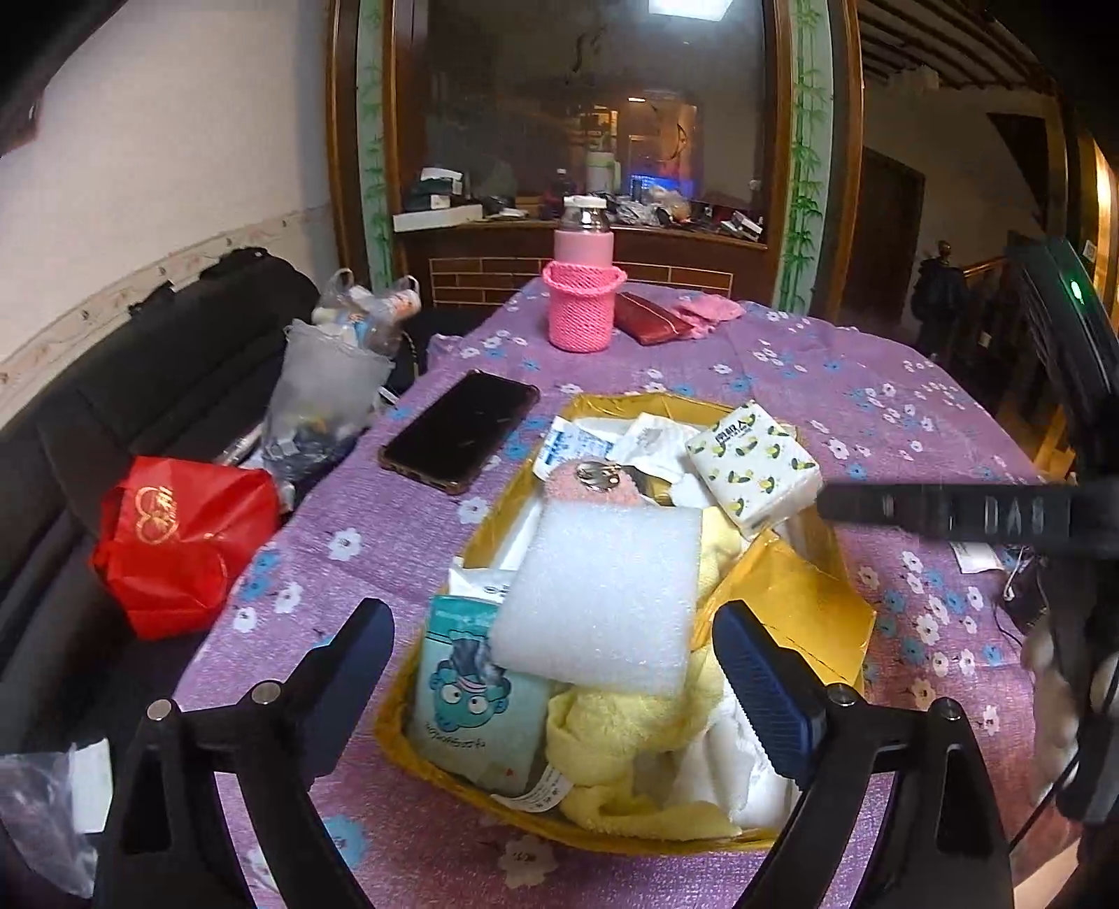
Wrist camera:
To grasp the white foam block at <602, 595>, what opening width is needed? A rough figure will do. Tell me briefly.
7 cm or so.
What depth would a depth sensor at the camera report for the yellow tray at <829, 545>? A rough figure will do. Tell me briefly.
I'd say 21 cm.
